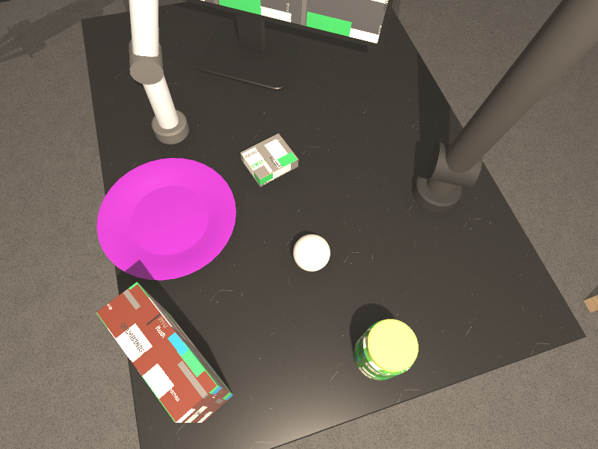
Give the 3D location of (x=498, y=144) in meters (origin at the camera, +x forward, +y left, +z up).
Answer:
(2.059, -0.988, 0.393)

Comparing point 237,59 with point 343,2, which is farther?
point 237,59

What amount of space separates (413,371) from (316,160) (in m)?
0.446

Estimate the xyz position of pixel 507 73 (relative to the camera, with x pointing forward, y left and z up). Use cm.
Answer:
(51.1, -25.6, 18.5)

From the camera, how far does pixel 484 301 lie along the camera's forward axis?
0.756 meters

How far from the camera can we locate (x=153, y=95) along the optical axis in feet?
2.495

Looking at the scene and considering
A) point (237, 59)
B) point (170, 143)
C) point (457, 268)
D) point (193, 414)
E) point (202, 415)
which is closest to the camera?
point (193, 414)

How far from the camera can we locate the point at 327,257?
0.727 m

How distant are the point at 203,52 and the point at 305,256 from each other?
578 millimetres

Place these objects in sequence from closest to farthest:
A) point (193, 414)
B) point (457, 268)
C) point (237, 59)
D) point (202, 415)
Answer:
point (193, 414), point (202, 415), point (457, 268), point (237, 59)

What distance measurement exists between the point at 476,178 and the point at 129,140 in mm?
687

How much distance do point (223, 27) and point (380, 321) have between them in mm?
799

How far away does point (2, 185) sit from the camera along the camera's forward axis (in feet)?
6.062

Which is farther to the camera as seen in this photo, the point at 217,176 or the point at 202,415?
the point at 217,176

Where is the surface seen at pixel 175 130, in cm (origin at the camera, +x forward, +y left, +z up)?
(84.7, 25.1, 19.1)

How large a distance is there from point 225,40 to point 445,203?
637 millimetres

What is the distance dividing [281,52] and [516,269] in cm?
69.9

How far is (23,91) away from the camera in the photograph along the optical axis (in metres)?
2.077

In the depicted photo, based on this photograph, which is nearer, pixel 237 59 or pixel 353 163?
pixel 353 163

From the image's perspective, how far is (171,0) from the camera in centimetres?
240.7

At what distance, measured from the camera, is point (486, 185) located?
863 mm

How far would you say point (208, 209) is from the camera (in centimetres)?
80.7

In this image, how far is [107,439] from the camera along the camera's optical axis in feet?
4.729
